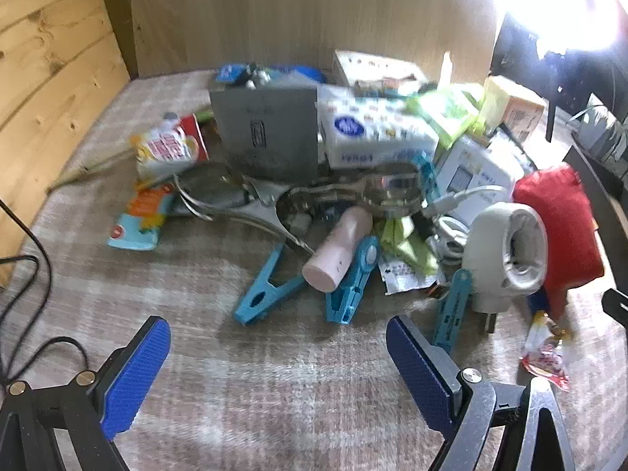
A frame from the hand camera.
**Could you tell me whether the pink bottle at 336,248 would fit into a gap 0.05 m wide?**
yes

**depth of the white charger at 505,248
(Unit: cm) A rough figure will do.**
Roughly 12 cm.

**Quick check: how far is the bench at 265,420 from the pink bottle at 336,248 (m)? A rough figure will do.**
Best guess: 0.10 m.

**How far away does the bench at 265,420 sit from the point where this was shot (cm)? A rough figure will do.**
That's 12 cm.

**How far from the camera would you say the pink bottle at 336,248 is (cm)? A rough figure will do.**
15 cm.

